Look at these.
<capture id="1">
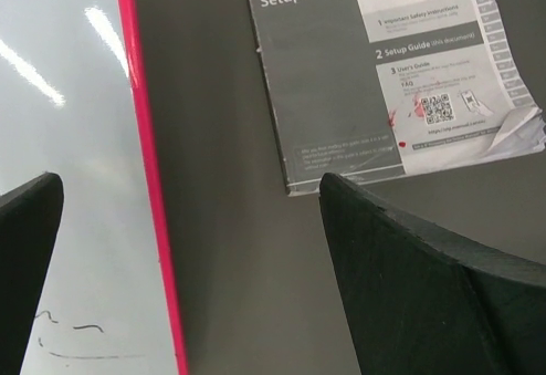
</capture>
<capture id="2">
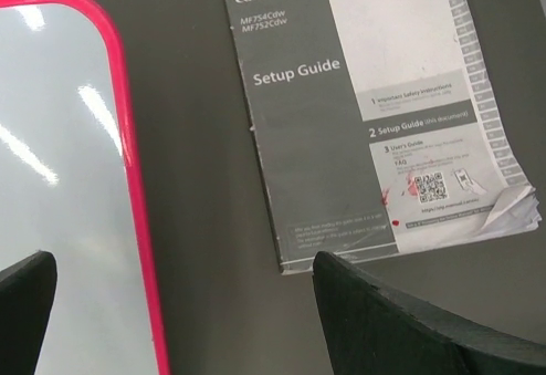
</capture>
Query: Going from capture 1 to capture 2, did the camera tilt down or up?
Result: Up
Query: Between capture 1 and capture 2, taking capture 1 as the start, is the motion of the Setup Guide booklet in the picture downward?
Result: Yes
